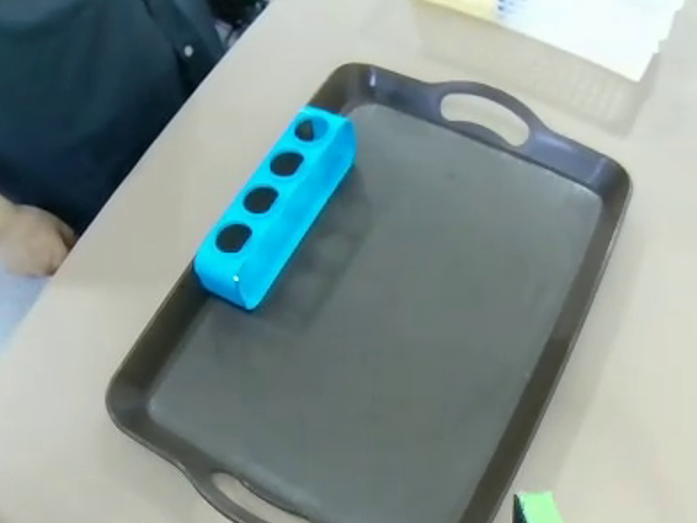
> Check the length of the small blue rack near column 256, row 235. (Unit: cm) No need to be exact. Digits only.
17
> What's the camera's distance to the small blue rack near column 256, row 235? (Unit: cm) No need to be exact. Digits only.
47
